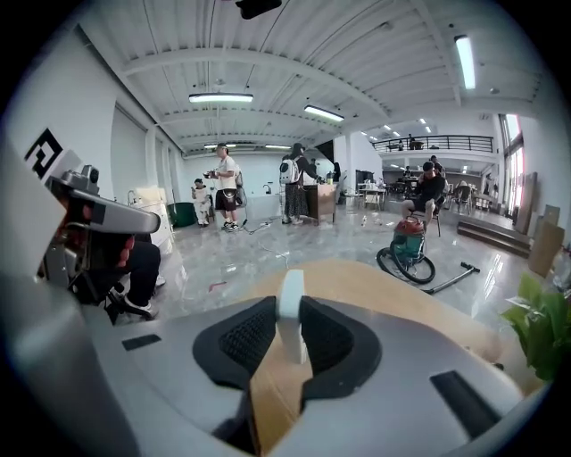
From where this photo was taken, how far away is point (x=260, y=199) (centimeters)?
337.5 cm
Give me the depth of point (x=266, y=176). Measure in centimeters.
554.8 cm
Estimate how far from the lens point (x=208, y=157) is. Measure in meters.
4.742 m
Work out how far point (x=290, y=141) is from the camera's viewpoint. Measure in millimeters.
5066 mm
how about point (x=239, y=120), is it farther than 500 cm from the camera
no
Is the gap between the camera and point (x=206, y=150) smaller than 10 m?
yes
